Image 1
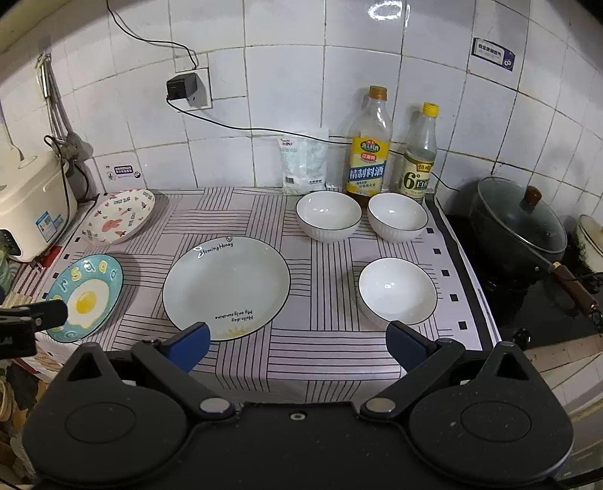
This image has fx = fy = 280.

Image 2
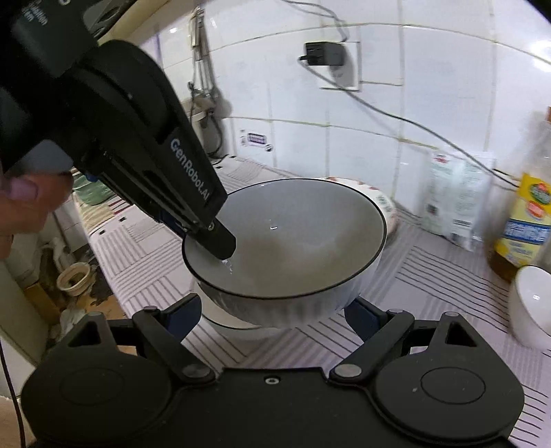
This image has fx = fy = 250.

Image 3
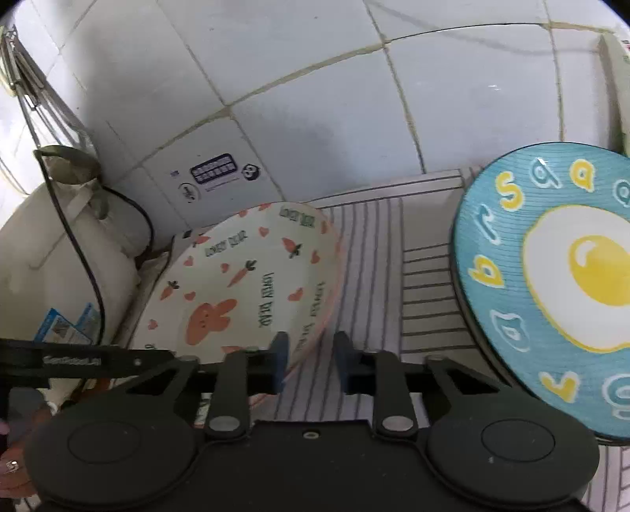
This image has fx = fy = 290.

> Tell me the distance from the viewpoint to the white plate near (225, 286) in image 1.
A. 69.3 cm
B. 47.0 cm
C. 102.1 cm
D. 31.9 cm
B.
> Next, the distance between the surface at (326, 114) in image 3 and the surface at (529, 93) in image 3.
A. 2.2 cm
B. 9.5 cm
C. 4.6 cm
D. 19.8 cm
D.
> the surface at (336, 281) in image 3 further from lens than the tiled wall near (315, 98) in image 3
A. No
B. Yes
A.
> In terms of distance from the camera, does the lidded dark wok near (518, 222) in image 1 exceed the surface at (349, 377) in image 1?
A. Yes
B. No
A.
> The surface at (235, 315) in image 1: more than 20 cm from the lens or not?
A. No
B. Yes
B.
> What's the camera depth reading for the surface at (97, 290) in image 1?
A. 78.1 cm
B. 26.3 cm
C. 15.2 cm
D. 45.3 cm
D.
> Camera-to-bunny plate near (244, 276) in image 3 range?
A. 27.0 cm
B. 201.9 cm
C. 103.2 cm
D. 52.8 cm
A.
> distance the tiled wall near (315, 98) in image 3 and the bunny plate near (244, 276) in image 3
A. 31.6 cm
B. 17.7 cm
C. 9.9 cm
B.
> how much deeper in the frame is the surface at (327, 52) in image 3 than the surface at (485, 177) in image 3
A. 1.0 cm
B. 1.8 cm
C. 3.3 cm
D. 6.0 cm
C.
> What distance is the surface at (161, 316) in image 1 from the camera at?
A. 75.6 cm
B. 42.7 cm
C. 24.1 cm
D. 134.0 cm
B.
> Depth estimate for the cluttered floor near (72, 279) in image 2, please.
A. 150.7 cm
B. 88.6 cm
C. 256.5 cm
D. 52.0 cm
A.
